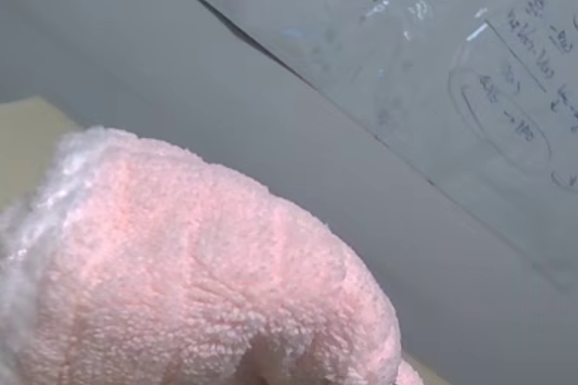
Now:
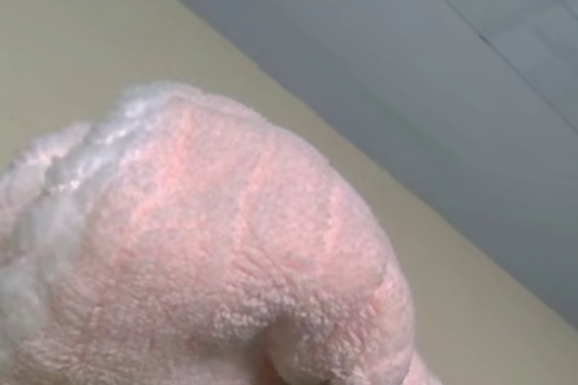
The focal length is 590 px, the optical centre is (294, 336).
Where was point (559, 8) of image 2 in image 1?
[498, 157]
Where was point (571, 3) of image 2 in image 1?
[508, 153]
